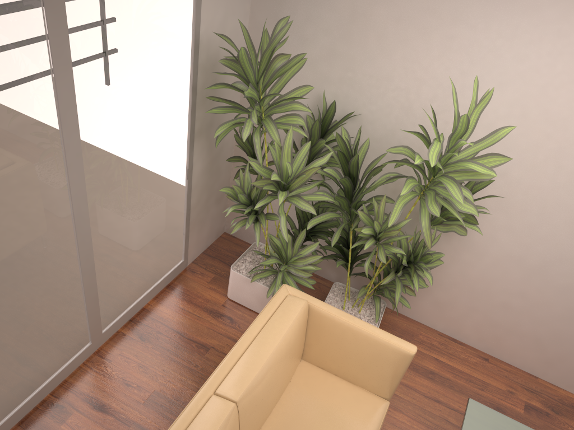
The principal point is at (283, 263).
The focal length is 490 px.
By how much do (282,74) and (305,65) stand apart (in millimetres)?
677

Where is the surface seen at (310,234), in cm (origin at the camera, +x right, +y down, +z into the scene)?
(20, -21, 360)

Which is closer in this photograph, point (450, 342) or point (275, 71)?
point (275, 71)

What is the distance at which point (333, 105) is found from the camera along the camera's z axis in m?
3.20

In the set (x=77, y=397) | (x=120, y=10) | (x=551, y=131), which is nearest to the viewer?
(x=120, y=10)

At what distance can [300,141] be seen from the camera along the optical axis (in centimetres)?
365

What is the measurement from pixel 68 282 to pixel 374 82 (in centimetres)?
222

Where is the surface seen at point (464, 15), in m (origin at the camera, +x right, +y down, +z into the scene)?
(1.01, -1.37, 2.74)

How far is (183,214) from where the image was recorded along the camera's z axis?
11.9ft

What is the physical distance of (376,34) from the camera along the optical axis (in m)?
3.00

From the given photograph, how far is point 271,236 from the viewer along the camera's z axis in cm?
324

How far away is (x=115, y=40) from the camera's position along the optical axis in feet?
7.55

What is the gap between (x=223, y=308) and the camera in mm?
3810

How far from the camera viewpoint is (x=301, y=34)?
3.21 metres

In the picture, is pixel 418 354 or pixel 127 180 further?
pixel 418 354

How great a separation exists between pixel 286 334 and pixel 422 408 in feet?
4.57

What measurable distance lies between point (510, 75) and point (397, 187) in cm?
100

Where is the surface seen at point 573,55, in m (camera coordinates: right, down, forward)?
(1.54, -1.10, 2.62)

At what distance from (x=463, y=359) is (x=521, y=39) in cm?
228

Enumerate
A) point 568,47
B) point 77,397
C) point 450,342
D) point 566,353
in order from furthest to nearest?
point 450,342 > point 566,353 > point 77,397 > point 568,47

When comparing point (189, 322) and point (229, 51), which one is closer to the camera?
point (229, 51)

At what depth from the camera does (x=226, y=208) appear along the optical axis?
4.31 m

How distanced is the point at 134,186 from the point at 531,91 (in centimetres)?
235
